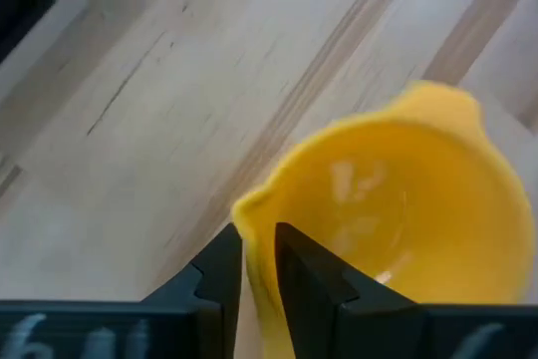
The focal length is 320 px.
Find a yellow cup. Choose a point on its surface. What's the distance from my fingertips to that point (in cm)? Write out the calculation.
Where the fingertips would meet: pixel (262, 238), depth ≈ 11.0 cm
Yellow cup: pixel (397, 187), depth ≈ 11.5 cm
Ahead = object depth - fingertip depth = 11.5 - 11.0 = 0.5 cm
Right of the fingertips ≈ 4.9 cm
Down from the fingertips ≈ -1.7 cm
Distance = sqrt(ahead^2 + right^2 + down^2) = sqrt(0.5^2 + 4.9^2 + (-1.7)^2) = 5.2 cm
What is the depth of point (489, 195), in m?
0.095
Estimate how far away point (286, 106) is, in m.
0.122
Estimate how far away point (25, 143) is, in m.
0.111
